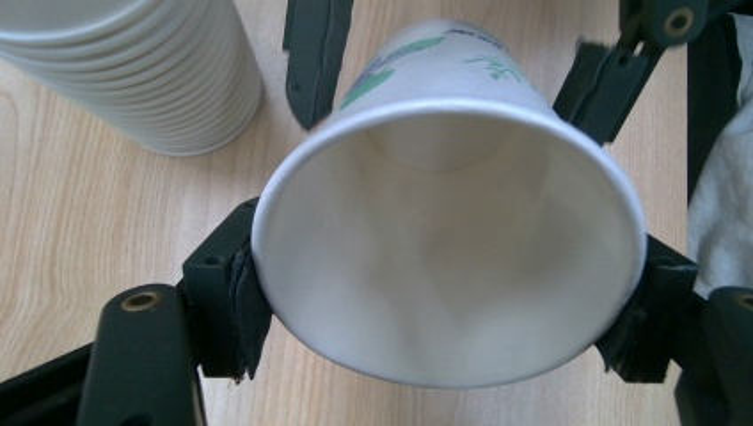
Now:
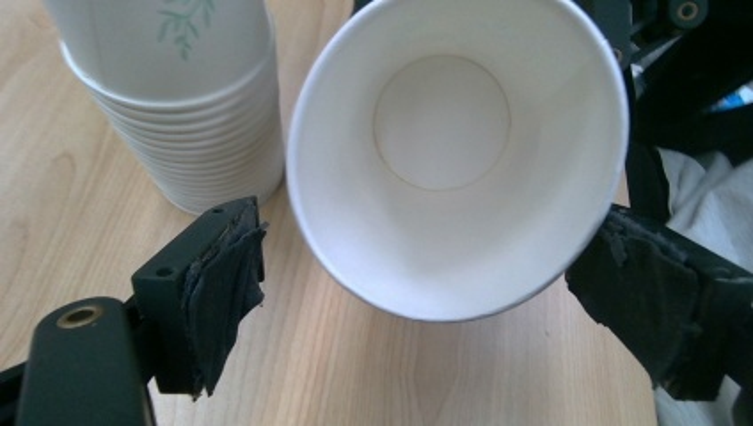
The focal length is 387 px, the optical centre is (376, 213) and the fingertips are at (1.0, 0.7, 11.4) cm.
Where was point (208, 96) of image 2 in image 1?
[130, 7]
